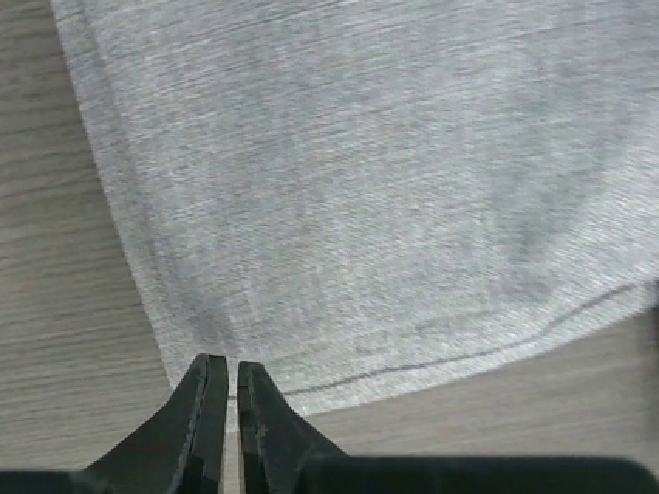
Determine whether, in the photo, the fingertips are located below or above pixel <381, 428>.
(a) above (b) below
(a)
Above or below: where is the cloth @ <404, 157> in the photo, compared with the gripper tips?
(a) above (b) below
(a)
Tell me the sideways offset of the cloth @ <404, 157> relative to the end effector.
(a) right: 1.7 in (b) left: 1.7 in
(a)
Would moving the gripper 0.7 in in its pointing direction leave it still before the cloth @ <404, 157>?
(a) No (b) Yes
(b)
